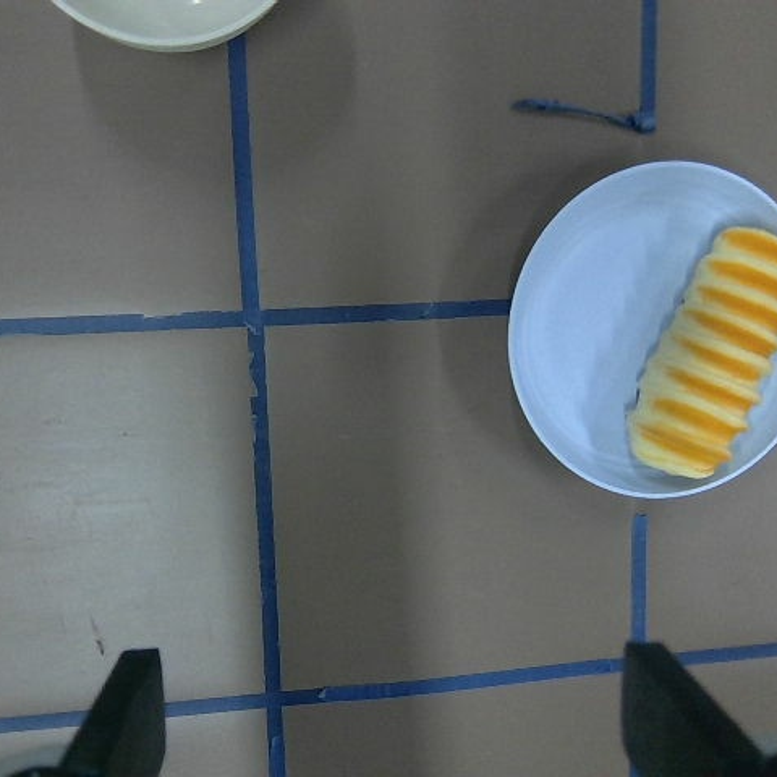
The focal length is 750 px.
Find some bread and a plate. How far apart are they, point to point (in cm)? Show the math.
Bread: pixel (714, 373), depth: about 43.6 cm
Plate: pixel (583, 324), depth: about 46.6 cm
Difference in the image plane: about 7.3 cm
Depth difference = 46.6 - 43.6 = 3.0 cm
Total distance = sqrt(difference in the image plane^2 + depth difference^2) = sqrt(7.3^2 + 3.0^2) = 7.9 cm
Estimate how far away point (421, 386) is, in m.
0.461
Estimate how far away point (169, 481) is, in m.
0.449
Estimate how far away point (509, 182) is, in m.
0.452
